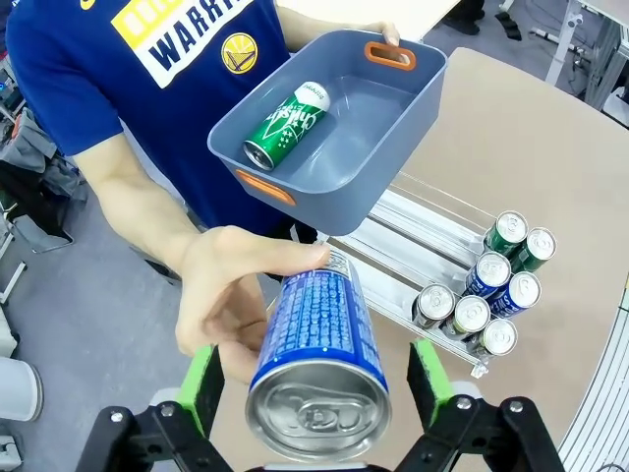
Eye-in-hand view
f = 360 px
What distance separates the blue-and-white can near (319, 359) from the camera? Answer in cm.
Somewhere near 13.5cm.
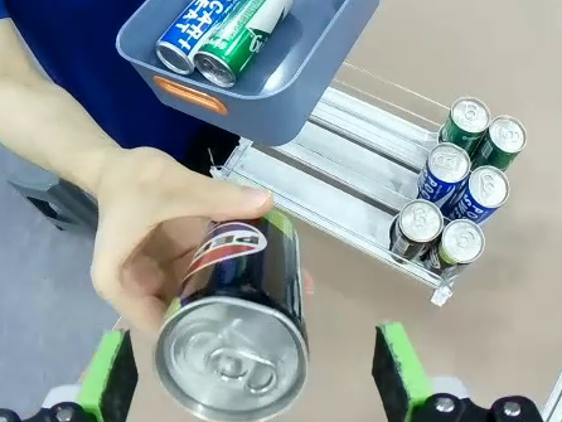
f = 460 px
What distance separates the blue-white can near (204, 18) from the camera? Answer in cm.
Somewhere near 44.6cm.
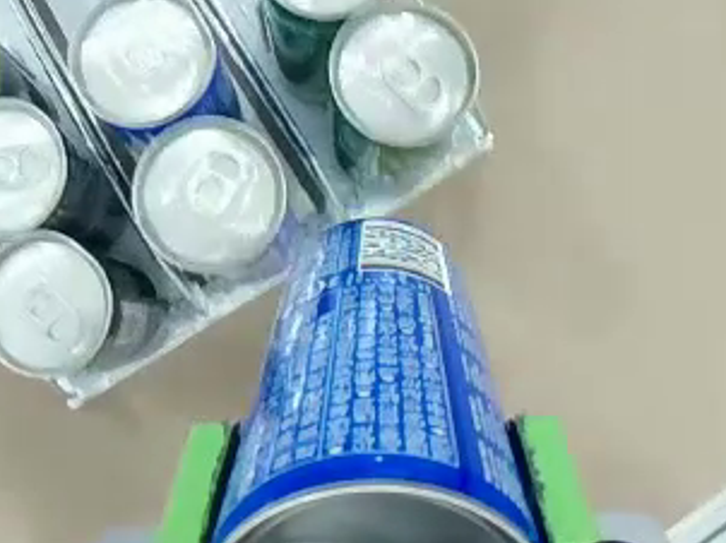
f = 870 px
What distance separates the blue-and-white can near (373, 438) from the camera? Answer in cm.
Somewhere near 12.6cm.
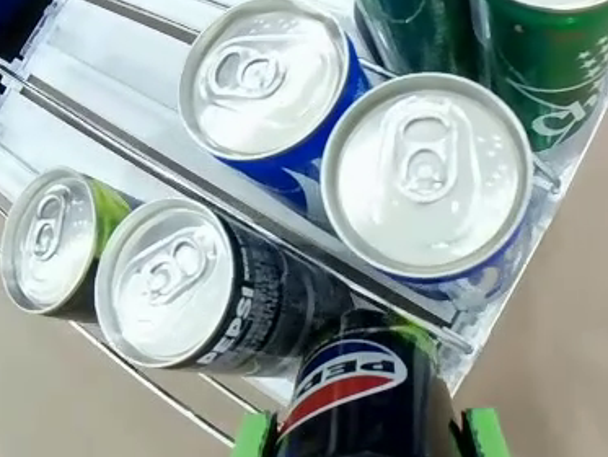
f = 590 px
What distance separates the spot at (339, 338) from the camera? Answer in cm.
Somewhere near 17.9cm.
